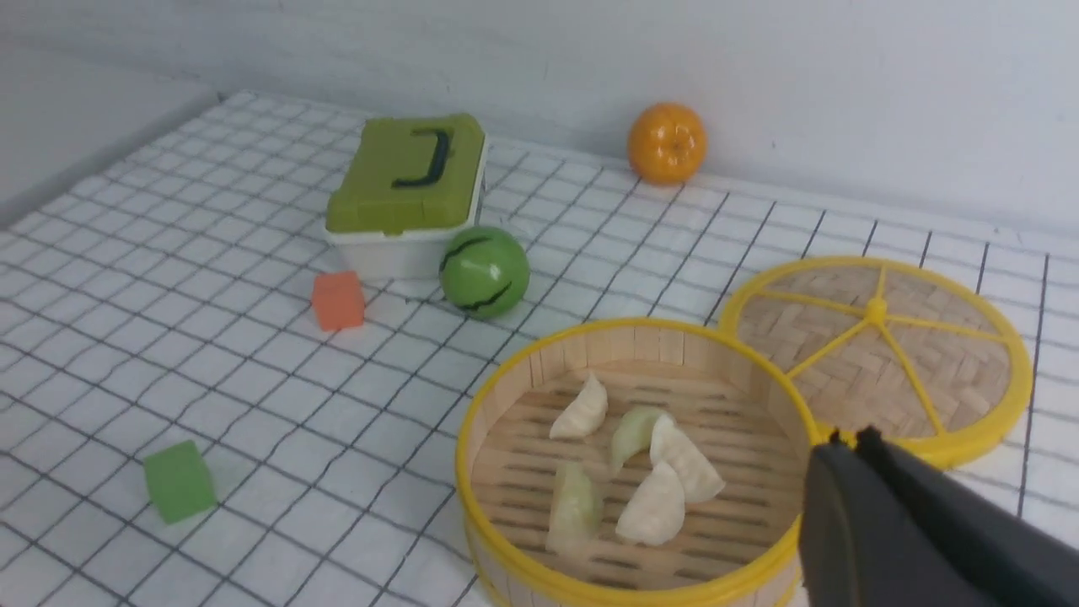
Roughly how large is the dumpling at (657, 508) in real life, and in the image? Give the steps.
Real span ≈ 4.7 cm
Edge pixels: (638, 542), (677, 476)
Apparent span = √((677 - 638)² + (542 - 476)²) = 77 px
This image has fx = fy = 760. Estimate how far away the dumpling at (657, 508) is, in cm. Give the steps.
Depth = focal length × real span / apparent span = 760 × 4.7 / 77 = 46.4 cm
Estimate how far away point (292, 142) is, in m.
0.968
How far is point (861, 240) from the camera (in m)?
0.718
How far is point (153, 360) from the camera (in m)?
0.660
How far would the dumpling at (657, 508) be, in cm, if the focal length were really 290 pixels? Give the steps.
Depth = focal length × real span / apparent span = 290 × 4.7 / 77 = 17.7 cm
